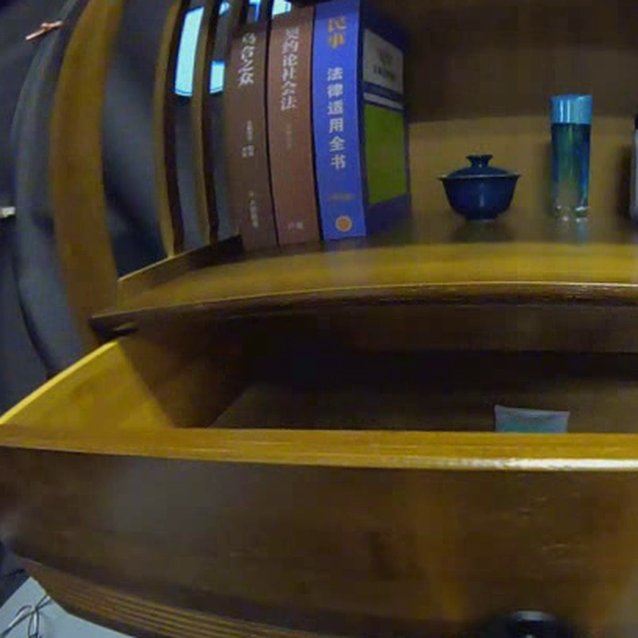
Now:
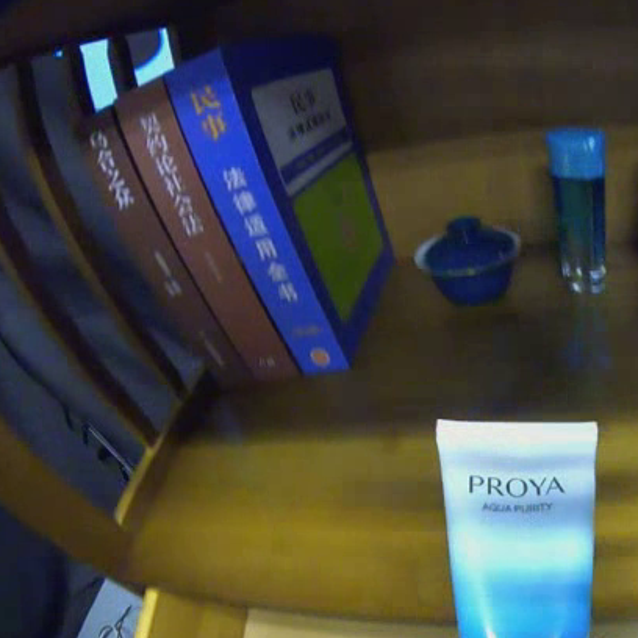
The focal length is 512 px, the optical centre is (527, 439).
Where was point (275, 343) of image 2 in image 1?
[311, 207]
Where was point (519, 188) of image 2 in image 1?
[524, 159]
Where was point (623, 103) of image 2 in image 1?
[607, 102]
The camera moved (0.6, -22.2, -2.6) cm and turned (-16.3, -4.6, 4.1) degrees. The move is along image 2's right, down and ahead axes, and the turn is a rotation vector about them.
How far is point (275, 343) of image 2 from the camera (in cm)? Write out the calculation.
Same point in image 1: (311, 207)
Lens distortion: too large to triangulate
Estimated depth ≈ 32.1 cm
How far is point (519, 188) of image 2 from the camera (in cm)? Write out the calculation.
Same point in image 1: (524, 159)
Lens distortion: too large to triangulate
Estimated depth ≈ 38.8 cm
